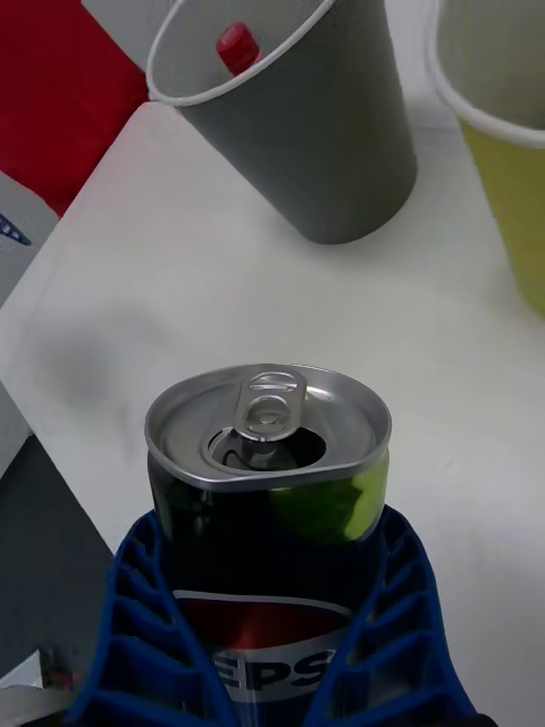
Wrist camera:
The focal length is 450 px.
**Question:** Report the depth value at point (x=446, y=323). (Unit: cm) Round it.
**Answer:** roughly 40 centimetres

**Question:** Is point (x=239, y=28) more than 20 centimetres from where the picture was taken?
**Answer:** yes

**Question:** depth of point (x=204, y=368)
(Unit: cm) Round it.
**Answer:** roughly 53 centimetres

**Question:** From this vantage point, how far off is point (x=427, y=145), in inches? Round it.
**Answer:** roughly 19 inches

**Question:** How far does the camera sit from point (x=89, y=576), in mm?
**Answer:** roughly 1506 millimetres

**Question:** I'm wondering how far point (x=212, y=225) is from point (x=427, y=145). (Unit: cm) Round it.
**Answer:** roughly 29 centimetres

